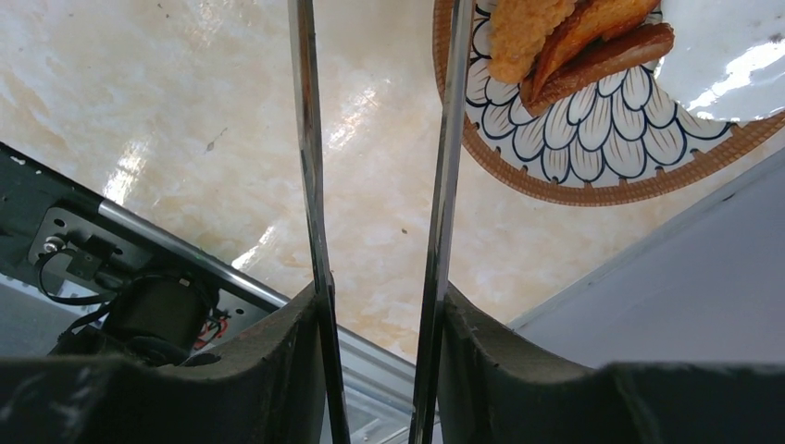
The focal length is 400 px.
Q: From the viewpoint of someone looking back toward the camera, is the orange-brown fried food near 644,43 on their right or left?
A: left
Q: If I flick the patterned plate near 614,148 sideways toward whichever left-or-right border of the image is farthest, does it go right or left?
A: left
